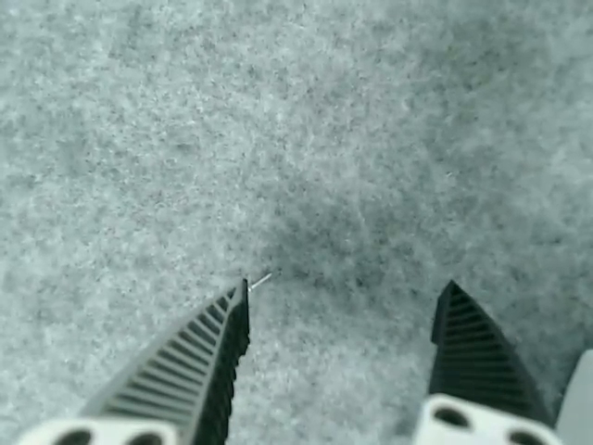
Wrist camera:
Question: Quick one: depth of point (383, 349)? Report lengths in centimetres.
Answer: Close to 13.2 cm.

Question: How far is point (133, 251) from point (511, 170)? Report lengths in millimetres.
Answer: approx 118 mm

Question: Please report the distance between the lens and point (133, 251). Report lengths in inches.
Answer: The camera is 5.1 in from point (133, 251).

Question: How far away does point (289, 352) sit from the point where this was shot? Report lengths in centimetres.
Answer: It's 13.1 cm away.

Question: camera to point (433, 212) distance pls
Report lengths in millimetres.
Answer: Estimated at 129 mm.

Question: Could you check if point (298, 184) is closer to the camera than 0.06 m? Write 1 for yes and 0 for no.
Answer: 0

